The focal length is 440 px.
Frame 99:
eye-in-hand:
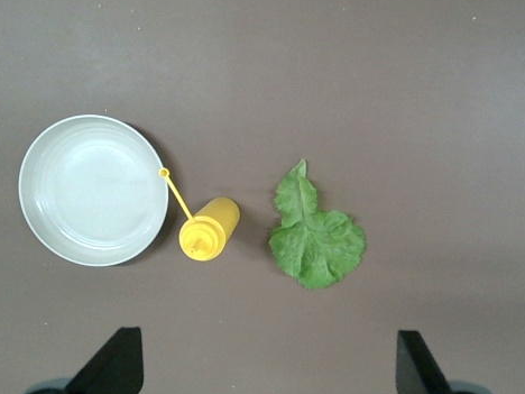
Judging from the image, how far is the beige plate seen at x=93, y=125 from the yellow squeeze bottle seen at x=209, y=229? 24.9 cm
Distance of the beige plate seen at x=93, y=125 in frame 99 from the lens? 57.6 cm
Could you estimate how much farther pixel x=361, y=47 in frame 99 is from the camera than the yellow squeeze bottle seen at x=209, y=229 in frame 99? 9.9 cm
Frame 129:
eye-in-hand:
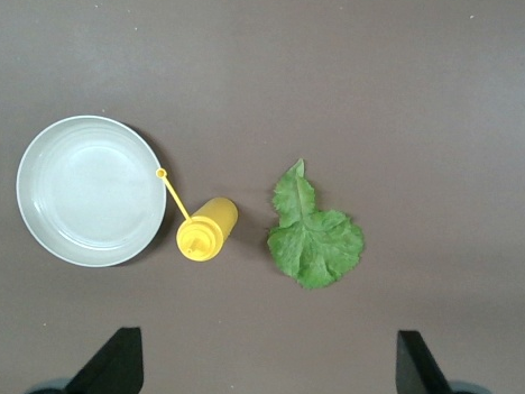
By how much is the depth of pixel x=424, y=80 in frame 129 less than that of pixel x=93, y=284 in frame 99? 8.9 cm
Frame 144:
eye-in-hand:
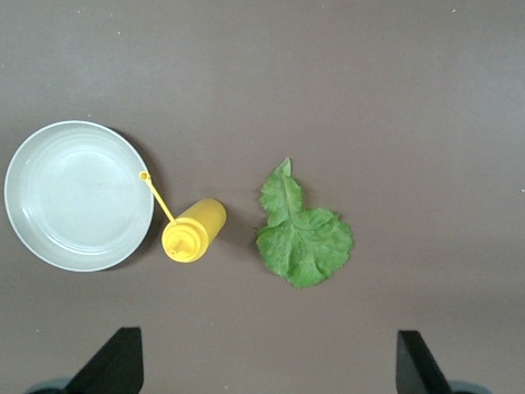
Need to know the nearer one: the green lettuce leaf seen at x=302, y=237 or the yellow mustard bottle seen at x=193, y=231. The yellow mustard bottle
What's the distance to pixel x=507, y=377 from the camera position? 56.5 cm
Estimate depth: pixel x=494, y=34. 51.1 cm
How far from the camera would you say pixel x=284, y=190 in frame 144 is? 55.7 cm
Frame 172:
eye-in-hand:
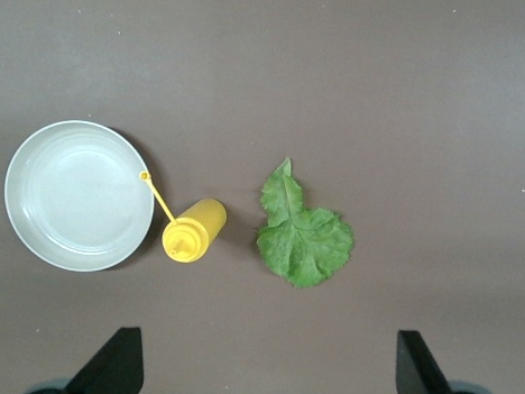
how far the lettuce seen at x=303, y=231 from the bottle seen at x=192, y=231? 17.3 cm
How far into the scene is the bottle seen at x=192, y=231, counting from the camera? 43.9 cm
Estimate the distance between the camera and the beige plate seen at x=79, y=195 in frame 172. 59.8 cm
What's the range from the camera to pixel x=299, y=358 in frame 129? 59.7 cm
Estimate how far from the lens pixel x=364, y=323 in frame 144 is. 57.9 cm
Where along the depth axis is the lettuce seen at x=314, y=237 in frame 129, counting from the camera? 56.2 cm
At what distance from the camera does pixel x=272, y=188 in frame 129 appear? 57.1 cm
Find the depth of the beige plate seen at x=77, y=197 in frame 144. 59.8 cm
